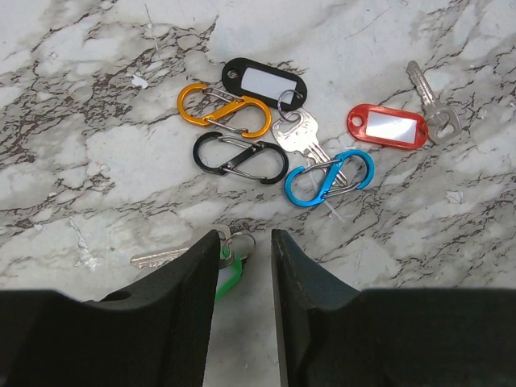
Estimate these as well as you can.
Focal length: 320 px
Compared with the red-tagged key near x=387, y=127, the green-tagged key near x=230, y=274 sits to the left in the photo.
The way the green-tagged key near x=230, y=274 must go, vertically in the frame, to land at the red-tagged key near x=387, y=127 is up.
